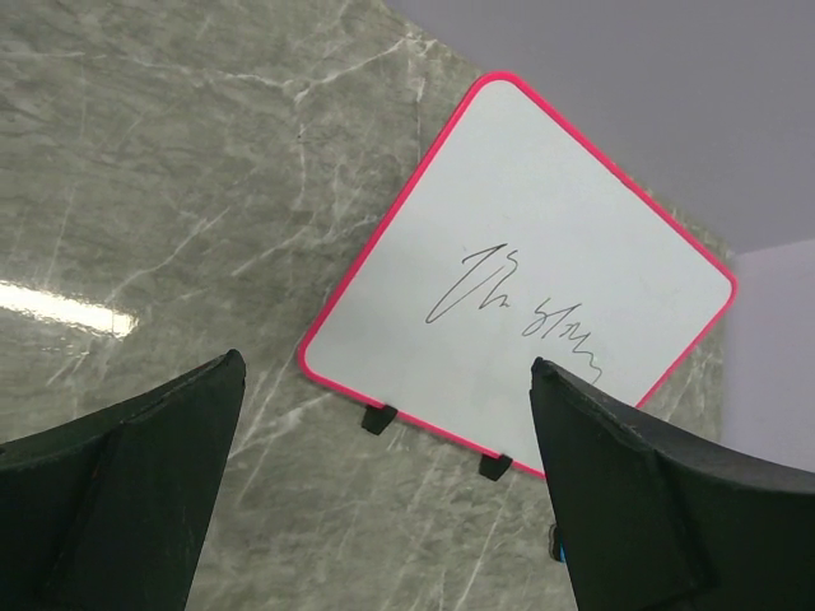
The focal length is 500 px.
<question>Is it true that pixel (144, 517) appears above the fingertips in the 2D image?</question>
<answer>No.</answer>
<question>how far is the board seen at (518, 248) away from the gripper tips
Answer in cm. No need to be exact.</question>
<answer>28 centimeters.</answer>
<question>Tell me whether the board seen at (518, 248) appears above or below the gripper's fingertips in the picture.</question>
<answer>Above.</answer>
